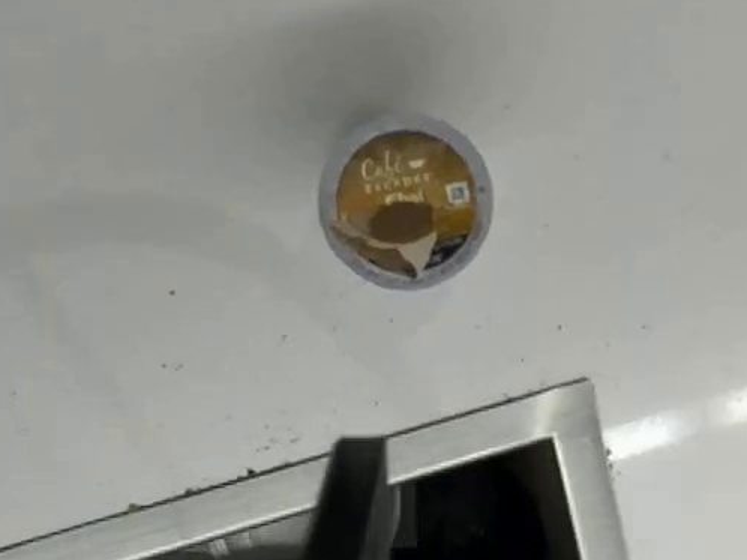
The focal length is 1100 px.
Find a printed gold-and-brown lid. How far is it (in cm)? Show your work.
Pixel: (408, 183)
Edge pixels: (405, 116), (405, 287)
Apparent span = 287 - 116 = 171 px
Actual span ≈ 4.9 cm
Depth = focal length × actual span / apparent span = 1100 × 4.9 / 171 = 31.5 cm
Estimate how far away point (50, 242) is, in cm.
34.3
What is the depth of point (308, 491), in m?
0.382
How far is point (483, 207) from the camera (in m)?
0.319
